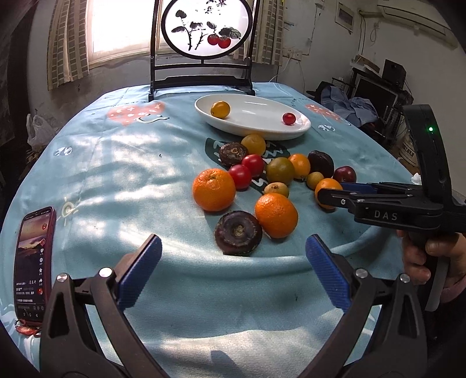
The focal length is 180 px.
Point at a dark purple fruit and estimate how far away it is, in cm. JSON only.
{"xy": [238, 231], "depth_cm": 15.4}
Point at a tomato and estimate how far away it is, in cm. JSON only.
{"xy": [240, 174], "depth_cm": 21.1}
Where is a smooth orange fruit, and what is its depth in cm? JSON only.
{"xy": [327, 183], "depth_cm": 19.9}
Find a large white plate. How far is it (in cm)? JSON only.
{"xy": [253, 114], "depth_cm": 41.3}
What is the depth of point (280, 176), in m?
0.214
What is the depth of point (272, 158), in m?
0.286
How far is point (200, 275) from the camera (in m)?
0.127
